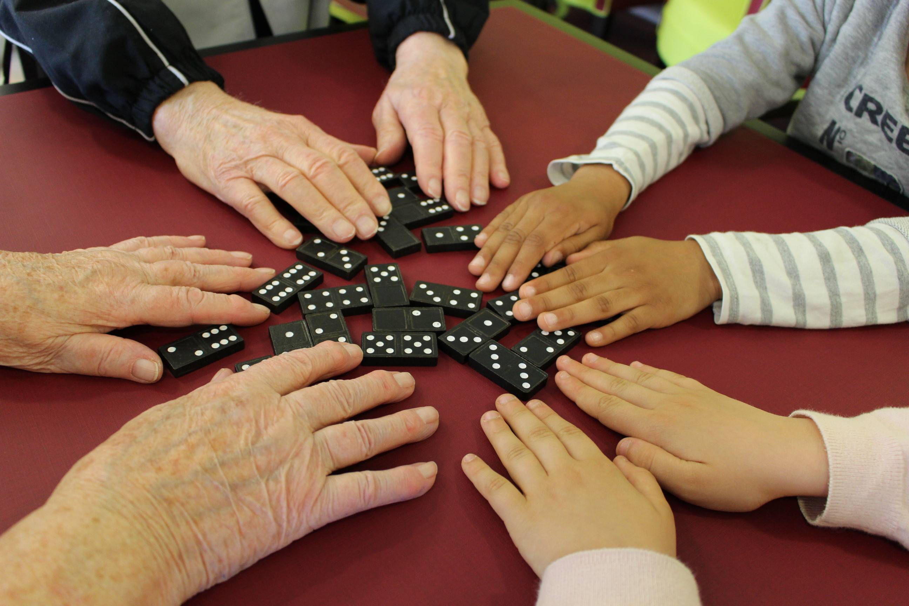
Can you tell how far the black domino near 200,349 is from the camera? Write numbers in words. Forty-two centimetres.
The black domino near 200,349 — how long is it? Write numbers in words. Four centimetres.
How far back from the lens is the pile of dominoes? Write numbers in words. Forty-six centimetres.
